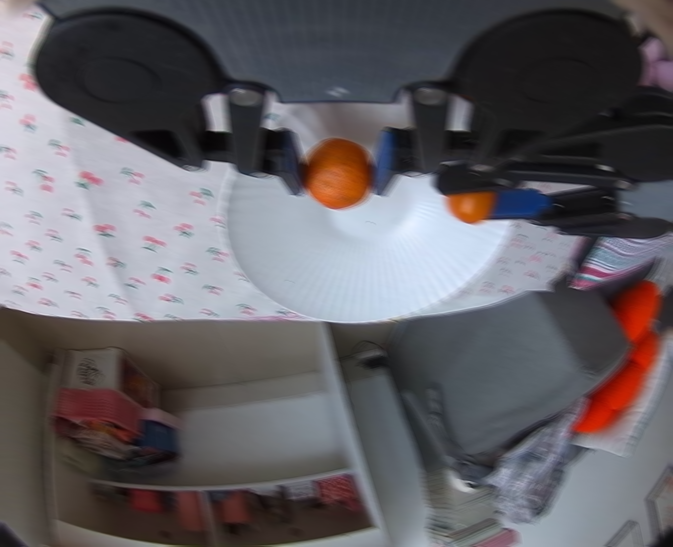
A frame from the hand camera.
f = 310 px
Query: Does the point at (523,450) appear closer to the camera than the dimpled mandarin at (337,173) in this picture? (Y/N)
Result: N.
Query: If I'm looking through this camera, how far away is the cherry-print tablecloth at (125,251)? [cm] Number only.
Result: 20.9
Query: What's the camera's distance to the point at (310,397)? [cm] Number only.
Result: 116.0
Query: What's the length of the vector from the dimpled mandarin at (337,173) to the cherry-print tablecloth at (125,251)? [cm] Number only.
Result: 19.0
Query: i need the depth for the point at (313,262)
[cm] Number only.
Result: 24.8
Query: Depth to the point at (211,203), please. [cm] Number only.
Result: 20.6
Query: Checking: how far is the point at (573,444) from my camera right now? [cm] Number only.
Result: 63.0
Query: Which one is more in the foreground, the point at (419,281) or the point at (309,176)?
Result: point at (309,176)
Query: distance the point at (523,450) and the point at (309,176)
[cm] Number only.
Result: 68.0
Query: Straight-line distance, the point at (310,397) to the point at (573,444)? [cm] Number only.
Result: 98.8
